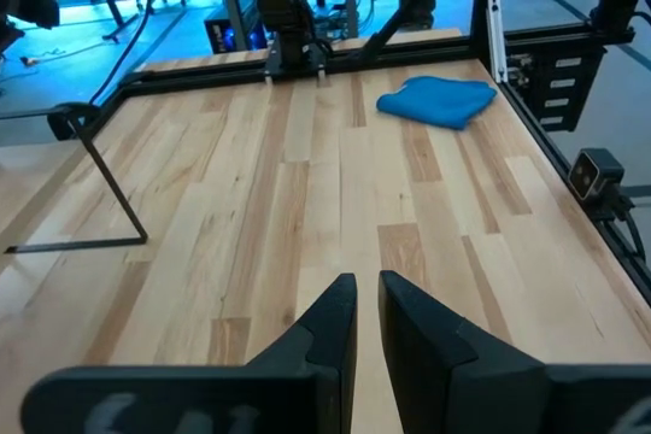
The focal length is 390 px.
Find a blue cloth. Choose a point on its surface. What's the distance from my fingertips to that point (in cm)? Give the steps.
Where the fingertips would meet: at (363, 290), depth ~ 11.0 cm
Blue cloth: at (438, 101), depth ~ 64.9 cm
Forward = object depth - fingertip depth = 64.9 - 11.0 = 53.9 cm
Right of the fingertips ~ 17.4 cm
Down from the fingertips ~ -21.9 cm
Distance = sqrt(forward**2 + right**2 + down**2) = sqrt(53.9**2 + 17.4**2 + (-21.9)**2) = 60.7 cm
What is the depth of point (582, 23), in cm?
77.5
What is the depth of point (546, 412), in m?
0.037
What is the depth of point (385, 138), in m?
0.609
